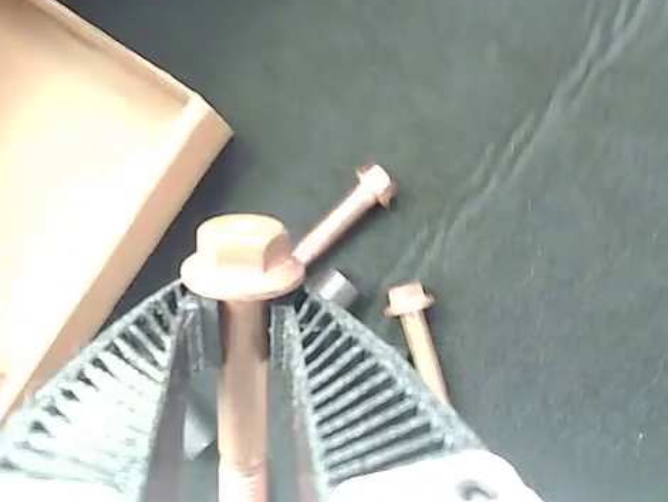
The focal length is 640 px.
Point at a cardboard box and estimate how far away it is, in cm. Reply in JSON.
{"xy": [27, 157], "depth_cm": 30.4}
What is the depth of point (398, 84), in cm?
29.7
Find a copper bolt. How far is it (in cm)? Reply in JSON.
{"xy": [374, 188], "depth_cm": 27.2}
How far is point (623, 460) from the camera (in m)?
0.256
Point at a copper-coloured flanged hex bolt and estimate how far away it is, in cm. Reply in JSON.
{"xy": [410, 302], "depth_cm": 26.3}
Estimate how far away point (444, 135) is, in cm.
29.1
